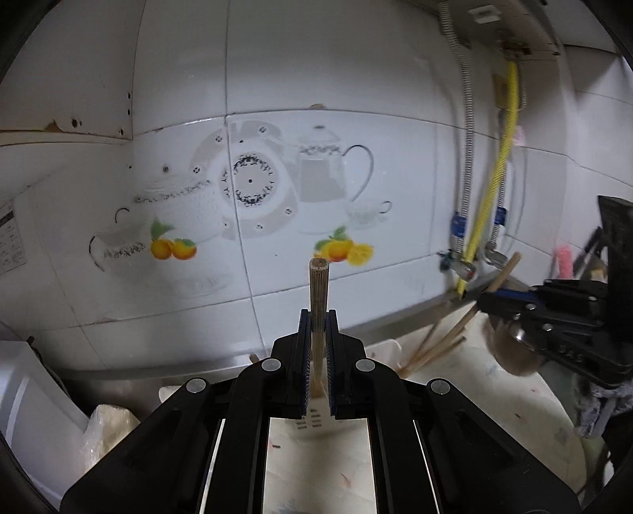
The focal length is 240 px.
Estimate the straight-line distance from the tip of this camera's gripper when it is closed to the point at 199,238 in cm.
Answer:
22.7

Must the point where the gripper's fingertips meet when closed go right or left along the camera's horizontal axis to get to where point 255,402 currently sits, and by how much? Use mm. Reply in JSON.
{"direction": "left", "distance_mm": 18}

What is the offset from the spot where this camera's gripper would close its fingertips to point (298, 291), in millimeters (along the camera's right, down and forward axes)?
(-31, 20, 240)

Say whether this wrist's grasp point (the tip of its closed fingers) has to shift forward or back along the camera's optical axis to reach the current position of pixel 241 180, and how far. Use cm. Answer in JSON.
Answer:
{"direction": "forward", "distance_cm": 15.0}

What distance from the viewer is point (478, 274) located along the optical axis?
0.541m

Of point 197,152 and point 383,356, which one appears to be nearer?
point 197,152

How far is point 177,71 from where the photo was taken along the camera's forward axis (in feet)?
0.638

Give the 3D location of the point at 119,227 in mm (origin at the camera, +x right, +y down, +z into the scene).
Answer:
(-262, -36, 239)

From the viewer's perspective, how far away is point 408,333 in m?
0.468

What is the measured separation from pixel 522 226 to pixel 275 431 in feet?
2.407

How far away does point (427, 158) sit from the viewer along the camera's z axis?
359mm

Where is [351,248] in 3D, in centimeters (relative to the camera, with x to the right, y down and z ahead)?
(5.1, -1.1, 37.3)

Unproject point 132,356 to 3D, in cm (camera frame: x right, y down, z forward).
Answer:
(-32.7, 17.8, 30.7)

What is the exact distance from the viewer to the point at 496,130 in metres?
0.392

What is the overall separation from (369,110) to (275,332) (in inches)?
14.75

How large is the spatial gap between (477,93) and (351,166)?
0.356 m

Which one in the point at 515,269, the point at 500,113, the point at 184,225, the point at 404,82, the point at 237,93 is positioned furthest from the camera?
the point at 515,269

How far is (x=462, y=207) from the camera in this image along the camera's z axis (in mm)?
388

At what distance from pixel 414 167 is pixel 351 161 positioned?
0.119 meters

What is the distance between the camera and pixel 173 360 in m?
0.338

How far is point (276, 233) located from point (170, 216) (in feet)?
0.474

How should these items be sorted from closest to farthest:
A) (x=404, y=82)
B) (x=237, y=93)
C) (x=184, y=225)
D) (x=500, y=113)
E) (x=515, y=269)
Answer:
(x=237, y=93) < (x=184, y=225) < (x=404, y=82) < (x=500, y=113) < (x=515, y=269)

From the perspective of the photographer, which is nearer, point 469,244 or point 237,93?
point 237,93

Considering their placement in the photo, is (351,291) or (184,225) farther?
(351,291)

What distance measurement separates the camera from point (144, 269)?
0.894ft

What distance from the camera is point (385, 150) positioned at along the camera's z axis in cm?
33.0

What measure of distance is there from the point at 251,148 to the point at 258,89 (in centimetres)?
7.8
